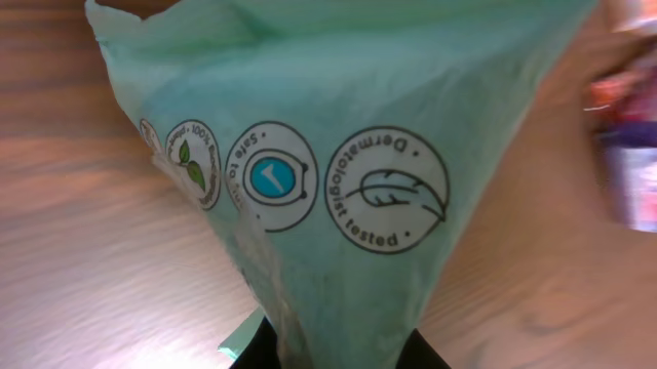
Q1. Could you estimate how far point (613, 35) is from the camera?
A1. about 12.9 inches

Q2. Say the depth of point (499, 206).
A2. about 10.7 inches

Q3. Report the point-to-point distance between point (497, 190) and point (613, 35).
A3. about 8.7 inches

